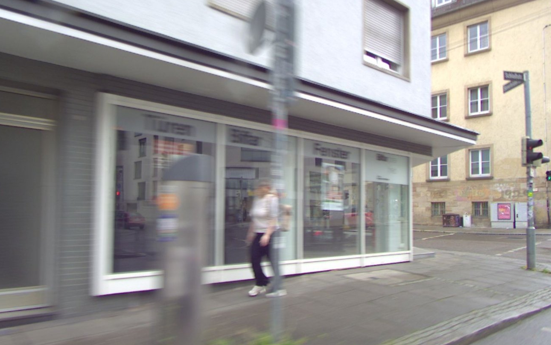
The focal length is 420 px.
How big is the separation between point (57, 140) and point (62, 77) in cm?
74

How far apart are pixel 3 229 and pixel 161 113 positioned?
2.38 meters

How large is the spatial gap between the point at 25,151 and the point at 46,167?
0.29 meters

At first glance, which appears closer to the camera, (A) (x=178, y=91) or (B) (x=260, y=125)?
(A) (x=178, y=91)

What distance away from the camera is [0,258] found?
445 cm

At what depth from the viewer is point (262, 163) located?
370 inches

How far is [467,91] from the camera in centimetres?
2855

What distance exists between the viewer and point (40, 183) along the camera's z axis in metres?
4.85

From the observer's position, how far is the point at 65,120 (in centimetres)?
482

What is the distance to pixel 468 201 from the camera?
2797cm

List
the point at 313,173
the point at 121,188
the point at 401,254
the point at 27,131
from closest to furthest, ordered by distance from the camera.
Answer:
1. the point at 27,131
2. the point at 401,254
3. the point at 313,173
4. the point at 121,188

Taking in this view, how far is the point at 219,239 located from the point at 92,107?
2.74m

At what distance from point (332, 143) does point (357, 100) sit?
3.70ft

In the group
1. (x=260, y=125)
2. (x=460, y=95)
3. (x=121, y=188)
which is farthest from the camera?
(x=121, y=188)

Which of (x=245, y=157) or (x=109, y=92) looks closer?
(x=109, y=92)

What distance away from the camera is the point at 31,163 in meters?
4.78

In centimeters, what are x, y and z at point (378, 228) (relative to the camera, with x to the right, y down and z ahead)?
(233, 124, 1004)

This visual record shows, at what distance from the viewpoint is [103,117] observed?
16.6ft

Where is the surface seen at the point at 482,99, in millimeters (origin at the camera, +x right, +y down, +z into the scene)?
(12661, -4280, 28140)

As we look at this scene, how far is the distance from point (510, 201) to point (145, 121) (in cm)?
2577

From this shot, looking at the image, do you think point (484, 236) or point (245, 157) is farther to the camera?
point (484, 236)

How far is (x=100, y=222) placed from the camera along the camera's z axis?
4.95 metres

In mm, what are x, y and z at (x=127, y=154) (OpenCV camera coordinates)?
(-2992, -362, 8288)
